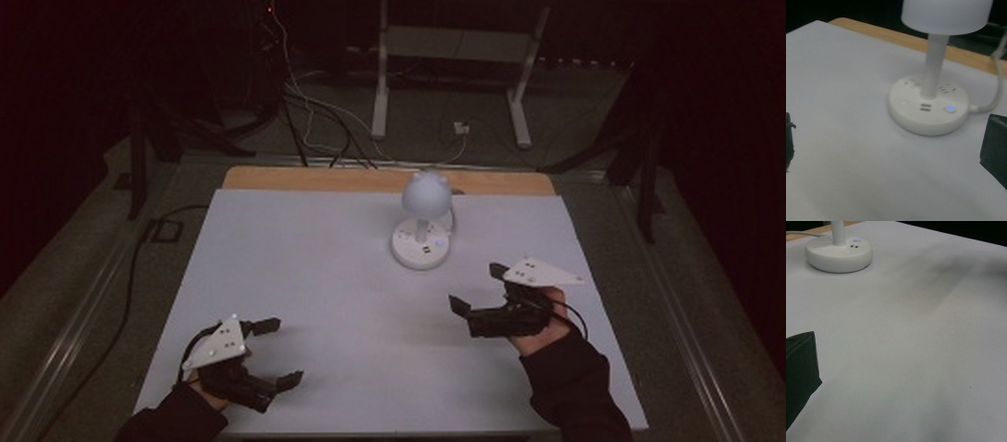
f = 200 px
Question: the camera and the point at 818,25 less than 43 in apart?
Answer: yes

Question: nearer the camera? the point at 819,106 or the point at 987,142
Answer: the point at 987,142

Question: how far is the point at 819,106 from the point at 884,83 in real life
Answer: 4.9 in

